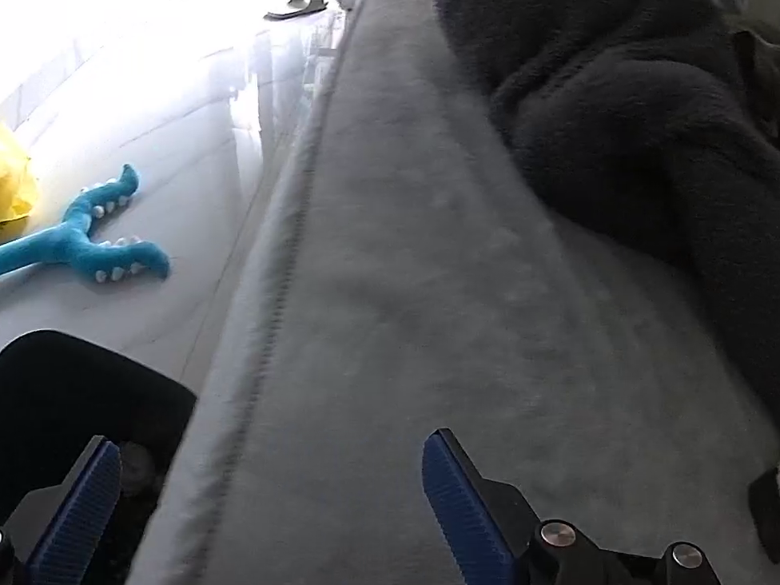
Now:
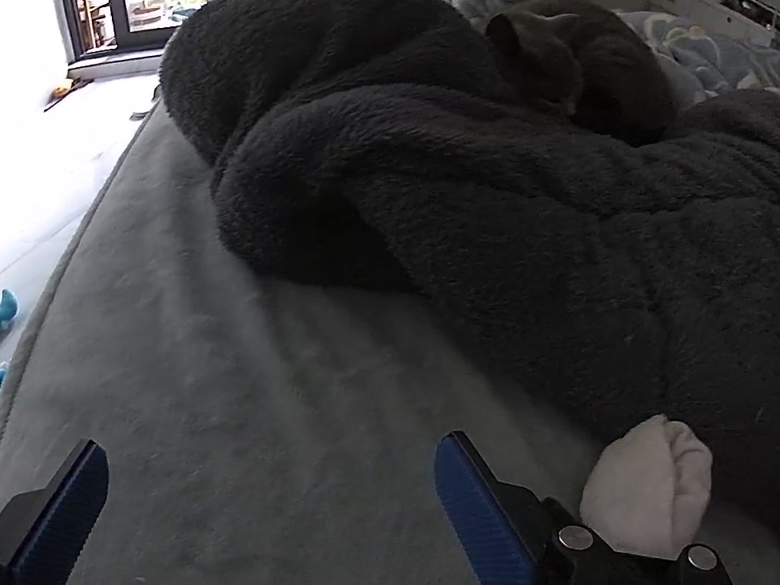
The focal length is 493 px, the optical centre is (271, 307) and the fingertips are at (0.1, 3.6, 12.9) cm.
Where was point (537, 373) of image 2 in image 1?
[766, 359]
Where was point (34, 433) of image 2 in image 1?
[336, 327]
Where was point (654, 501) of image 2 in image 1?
out of view
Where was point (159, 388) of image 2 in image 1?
[482, 299]
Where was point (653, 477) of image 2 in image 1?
out of view
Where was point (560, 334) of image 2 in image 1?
out of view
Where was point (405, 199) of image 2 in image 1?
[726, 181]
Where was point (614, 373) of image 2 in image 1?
out of view
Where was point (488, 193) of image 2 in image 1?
[770, 197]
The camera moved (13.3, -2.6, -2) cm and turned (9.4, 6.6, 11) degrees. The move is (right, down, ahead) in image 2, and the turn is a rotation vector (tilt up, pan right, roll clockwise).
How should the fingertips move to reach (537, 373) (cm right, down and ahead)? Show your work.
Match in image 1: (766, 359)
Lens distortion: too large to triangulate
Depth ≈ 21.8 cm
Right of the camera ≈ 13.3 cm
Down from the camera ≈ 3.3 cm
From the fingertips = (right, down, depth) − fingertips = (13.3, 3.3, 21.8) − (0.1, 3.6, 12.9) = (13.2, -0.3, 8.9) cm
Between the fingers? no
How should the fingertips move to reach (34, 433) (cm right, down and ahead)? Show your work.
Match in image 1: (336, 327)
Lens distortion: too large to triangulate
Depth ≈ 23.2 cm
Right of the camera ≈ -12.5 cm
Down from the camera ≈ 6.7 cm
From the fingertips = (right, down, depth) − fingertips = (-12.5, 6.7, 23.2) − (0.1, 3.6, 12.9) = (-12.6, 3.1, 10.3) cm
Between the fingers? no
